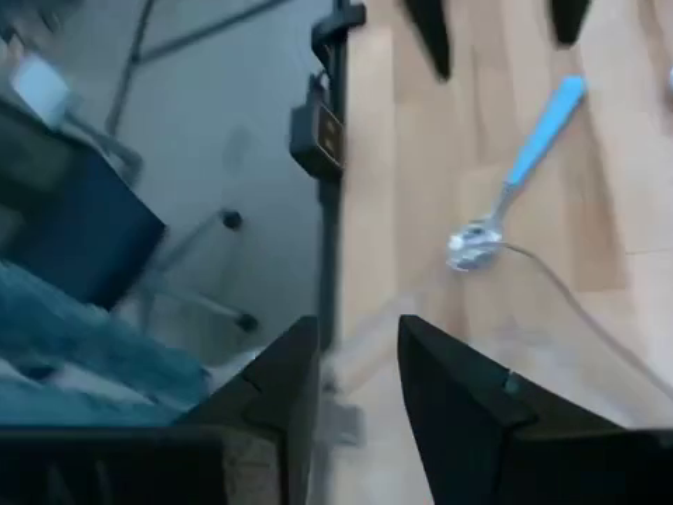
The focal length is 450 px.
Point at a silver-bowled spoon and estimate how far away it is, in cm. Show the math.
Position in the image: (474, 244)
Edge pixels: (456, 269), (585, 89)
Size in the image = sqrt((585 - 456)^2 + (269 - 89)^2) = 221 px
True size ≈ 15.6 cm
Distance = focal length * true size / size in the image = 450 * 15.6 / 221 = 31.8 cm
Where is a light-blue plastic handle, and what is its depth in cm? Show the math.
Position in the image: (568, 96)
Edge pixels: (509, 184), (580, 78)
Size in the image = sqrt((580 - 509)^2 + (184 - 78)^2) = 128 px
True size ≈ 8.8 cm
Distance = focal length * true size / size in the image = 450 * 8.8 / 128 = 30.9 cm
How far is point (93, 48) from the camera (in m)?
2.79
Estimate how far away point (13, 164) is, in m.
1.21
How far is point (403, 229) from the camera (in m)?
0.34
